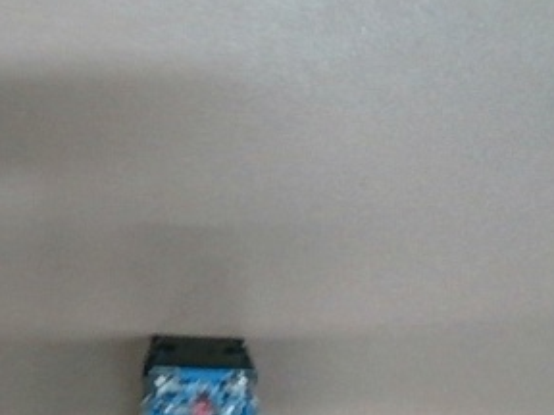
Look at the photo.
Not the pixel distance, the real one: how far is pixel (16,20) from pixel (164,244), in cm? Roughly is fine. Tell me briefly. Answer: Approximately 8 cm.
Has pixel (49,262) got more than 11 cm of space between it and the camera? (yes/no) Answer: yes
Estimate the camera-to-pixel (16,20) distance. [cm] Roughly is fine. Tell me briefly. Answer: That's 22 cm.
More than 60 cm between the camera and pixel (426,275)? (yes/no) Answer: no
